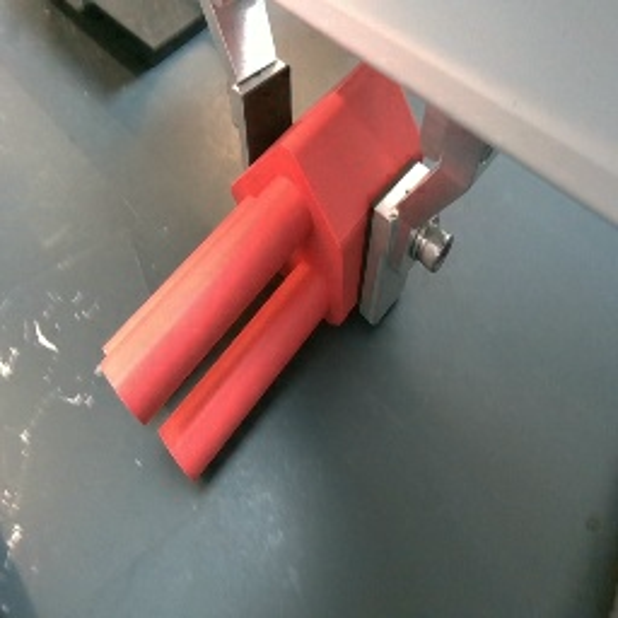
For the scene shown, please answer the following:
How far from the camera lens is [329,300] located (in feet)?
0.439

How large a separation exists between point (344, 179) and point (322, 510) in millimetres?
75

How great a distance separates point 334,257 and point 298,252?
0.020 meters

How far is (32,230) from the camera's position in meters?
0.160

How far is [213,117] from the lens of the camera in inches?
7.40

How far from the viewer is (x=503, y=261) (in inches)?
5.89

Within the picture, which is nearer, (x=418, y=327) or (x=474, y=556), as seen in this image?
(x=474, y=556)

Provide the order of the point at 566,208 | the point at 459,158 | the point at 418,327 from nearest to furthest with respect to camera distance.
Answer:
the point at 459,158
the point at 418,327
the point at 566,208

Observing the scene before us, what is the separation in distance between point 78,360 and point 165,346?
0.195 ft

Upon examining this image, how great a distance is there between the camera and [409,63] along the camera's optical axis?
75 mm

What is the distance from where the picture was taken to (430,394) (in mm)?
128

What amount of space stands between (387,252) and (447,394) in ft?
0.145

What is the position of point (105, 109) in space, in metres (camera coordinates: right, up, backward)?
(-0.101, 0.077, -0.192)

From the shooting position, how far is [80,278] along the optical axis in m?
0.150

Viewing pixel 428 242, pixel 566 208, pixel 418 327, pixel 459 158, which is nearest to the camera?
pixel 459 158

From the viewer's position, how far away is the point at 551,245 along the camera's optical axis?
15.3 centimetres

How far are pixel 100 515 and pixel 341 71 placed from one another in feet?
0.615

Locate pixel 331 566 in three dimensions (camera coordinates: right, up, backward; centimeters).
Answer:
(0.9, -5.6, -10.8)

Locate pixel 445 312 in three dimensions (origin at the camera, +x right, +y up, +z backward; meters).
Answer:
(0.054, -0.001, -0.141)

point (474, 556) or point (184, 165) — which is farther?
point (184, 165)

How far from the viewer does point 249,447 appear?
122 mm

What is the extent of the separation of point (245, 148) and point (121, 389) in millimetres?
91

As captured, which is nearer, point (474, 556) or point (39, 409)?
point (474, 556)
